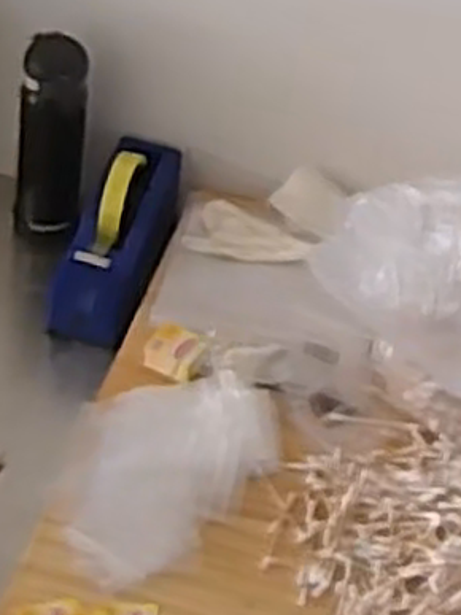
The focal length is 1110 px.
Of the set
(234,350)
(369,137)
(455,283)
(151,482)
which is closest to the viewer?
(455,283)

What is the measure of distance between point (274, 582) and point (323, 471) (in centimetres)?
10.5

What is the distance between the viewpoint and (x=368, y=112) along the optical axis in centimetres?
106.7

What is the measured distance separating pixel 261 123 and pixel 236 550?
454 millimetres

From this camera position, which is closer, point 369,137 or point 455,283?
point 455,283

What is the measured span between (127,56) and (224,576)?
1.755 feet

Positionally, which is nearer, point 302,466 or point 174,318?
point 302,466

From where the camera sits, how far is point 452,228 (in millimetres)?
741

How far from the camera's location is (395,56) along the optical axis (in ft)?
3.409

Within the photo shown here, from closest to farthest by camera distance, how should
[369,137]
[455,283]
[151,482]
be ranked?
[455,283] < [151,482] < [369,137]

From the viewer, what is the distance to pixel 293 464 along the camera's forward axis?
0.883 m

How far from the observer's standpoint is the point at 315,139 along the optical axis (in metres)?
1.090

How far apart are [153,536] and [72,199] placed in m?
0.394

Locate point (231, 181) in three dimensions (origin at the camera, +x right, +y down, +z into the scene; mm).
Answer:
(1, -126, 1111)

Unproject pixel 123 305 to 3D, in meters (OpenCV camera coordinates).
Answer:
(-0.096, -0.001, 0.982)

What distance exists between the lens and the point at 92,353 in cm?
100.9

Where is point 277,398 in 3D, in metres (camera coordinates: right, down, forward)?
(0.037, 0.074, 0.917)

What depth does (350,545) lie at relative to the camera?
82.0cm

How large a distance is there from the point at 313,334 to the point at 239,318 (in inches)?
2.63

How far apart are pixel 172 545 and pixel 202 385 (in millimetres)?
145

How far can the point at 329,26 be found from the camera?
105.3cm

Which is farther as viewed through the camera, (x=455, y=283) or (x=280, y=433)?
(x=280, y=433)

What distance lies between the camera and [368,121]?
107.1 cm
